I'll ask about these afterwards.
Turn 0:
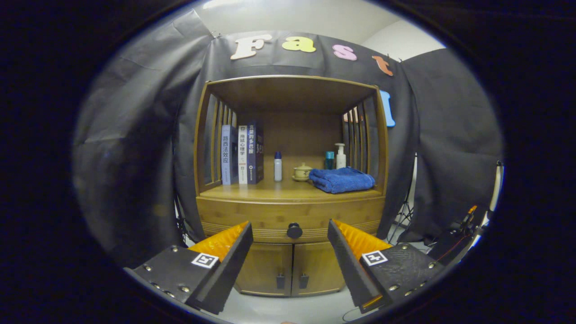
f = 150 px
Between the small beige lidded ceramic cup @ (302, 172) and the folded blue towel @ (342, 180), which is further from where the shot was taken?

small beige lidded ceramic cup

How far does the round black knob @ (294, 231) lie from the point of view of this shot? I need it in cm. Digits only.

33.6

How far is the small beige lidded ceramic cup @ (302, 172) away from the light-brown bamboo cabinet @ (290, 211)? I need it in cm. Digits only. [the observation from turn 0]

27.6

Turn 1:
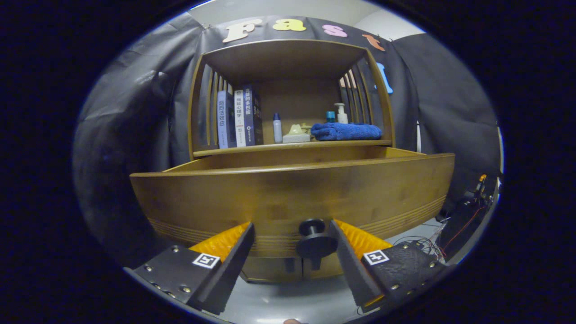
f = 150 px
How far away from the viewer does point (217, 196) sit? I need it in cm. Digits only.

12.9

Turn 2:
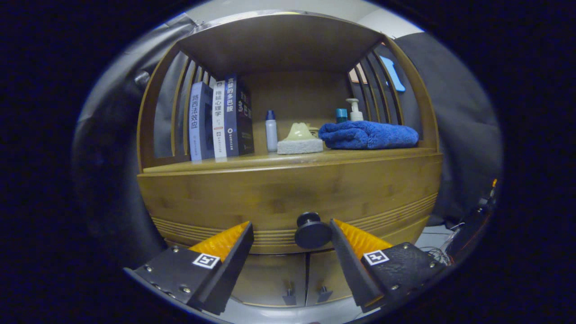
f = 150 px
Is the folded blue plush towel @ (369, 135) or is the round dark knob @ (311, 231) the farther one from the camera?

folded blue plush towel

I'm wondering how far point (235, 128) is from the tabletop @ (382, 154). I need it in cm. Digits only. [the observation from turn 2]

32.9

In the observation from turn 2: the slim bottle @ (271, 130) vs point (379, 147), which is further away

slim bottle @ (271, 130)

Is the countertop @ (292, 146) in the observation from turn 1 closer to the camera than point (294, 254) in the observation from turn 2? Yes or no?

no

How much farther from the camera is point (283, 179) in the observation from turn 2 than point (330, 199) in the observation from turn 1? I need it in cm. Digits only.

2.2

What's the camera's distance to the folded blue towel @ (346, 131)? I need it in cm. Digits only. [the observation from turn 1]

35.2

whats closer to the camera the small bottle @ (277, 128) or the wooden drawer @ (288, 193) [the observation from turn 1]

wooden drawer

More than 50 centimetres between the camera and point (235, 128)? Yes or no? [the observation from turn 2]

no

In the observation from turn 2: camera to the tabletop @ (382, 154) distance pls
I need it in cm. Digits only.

17.1

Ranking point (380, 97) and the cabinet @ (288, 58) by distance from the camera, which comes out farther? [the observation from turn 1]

cabinet @ (288, 58)

